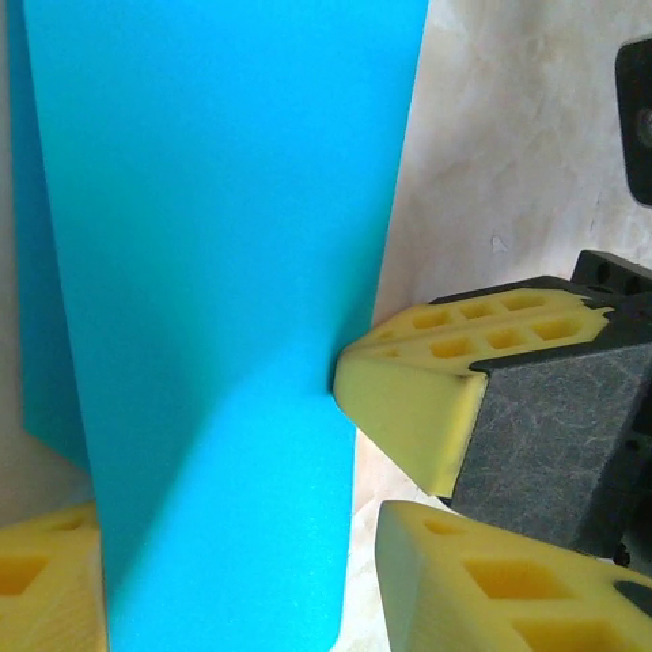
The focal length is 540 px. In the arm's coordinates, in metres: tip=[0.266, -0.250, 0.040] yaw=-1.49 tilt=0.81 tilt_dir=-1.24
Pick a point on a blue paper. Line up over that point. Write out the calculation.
Blue paper: pixel (222, 135)
Spot straight below the gripper: (171, 473)
Gap right in the picture ≈ 0.015 m
Gap up in the picture ≈ 0.067 m
Picture right, in the arm's axes = (cos(yaw), sin(yaw)) = (cos(-1.49), sin(-1.49)) = (0.081, -0.997)
Picture up, in the arm's axes = (-sin(yaw), cos(yaw)) = (0.997, 0.081)
Move = gap right × picture right + gap up × picture up = 0.015 × (0.081, -0.997) + 0.067 × (0.997, 0.081) = (0.068, -0.010) m
New position = tip + move = (0.266, -0.250) + (0.068, -0.010) = (0.334, -0.260) m
Length of the move = √(0.068² + (-0.010)²) = 0.069 m
Lined up before the move (within 0.02 m)? 0.069 ≥ 0.02, so no
